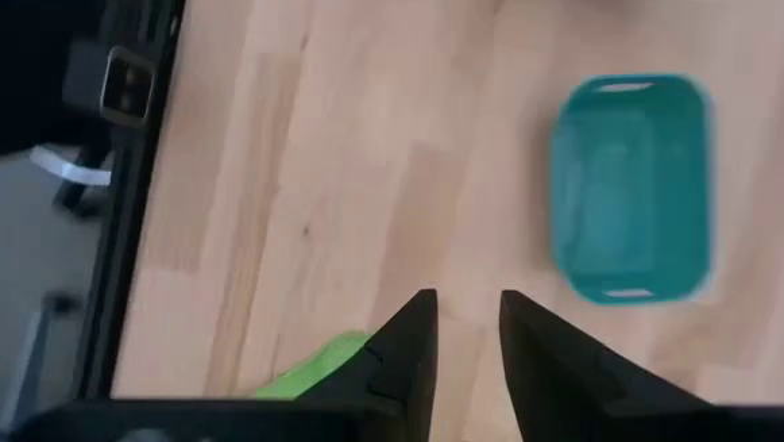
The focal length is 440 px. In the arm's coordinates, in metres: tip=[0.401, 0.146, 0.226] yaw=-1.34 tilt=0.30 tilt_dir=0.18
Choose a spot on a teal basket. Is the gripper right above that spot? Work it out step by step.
Teal basket: pixel (632, 191)
Where the gripper would land: (437, 235)
Offset right in the image ~ 0.157 m
Offset up in the image ~ 0.036 m
Image right, in the arm's axes = (cos(yaw), sin(yaw)) = (cos(-1.34), sin(-1.34)) = (0.229, -0.973)
Image up, in the arm's axes = (-sin(yaw), cos(yaw)) = (0.973, 0.229)
Move = offset right * image right + offset up * image up = 0.157 * (0.229, -0.973) + 0.036 * (0.973, 0.229) = (0.071, -0.145) m
Target = tip + move = (0.401, 0.146) + (0.071, -0.145) = (0.472, 0.001) m
Length of the move = sqrt(0.071**2 + (-0.145)**2) = 0.161 m
Lined up (within 0.02 m)? 0.161 >= 0.02, so no
